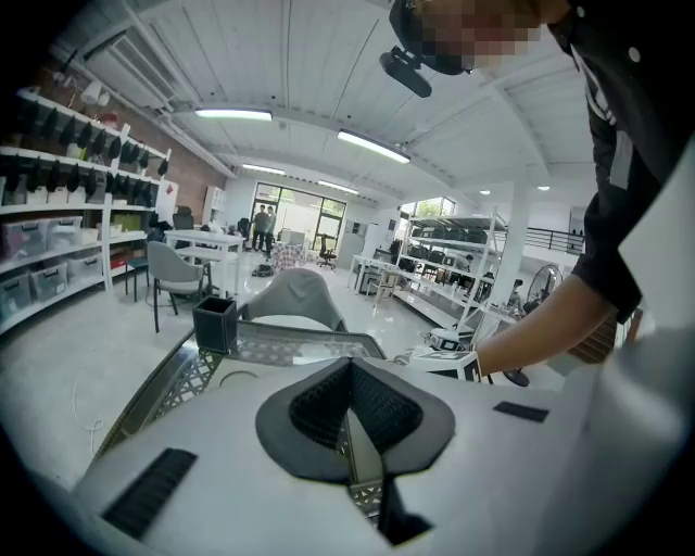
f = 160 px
> Let me know the depth of the spot at pixel (306, 169). Use m.
approximately 3.05 metres
> Let me know the depth of the spot at pixel (299, 172). Use m.
approximately 3.24 metres
> Let me know the depth of the spot at pixel (403, 293). Use m.
approximately 2.84 metres
